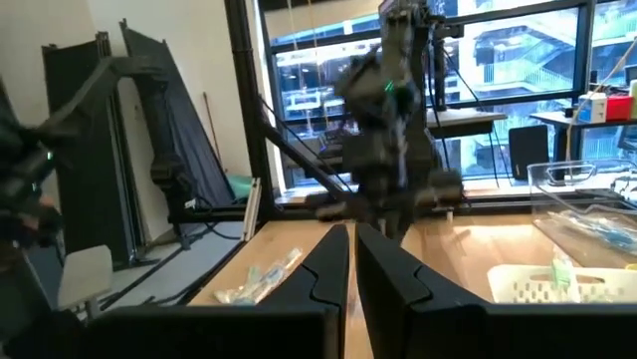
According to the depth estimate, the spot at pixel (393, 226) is 0.4 m from the camera.
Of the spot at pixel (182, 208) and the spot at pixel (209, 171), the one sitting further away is the spot at pixel (209, 171).
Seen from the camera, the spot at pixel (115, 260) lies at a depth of 2.5 m.
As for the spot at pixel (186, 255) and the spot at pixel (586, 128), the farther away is the spot at pixel (186, 255).
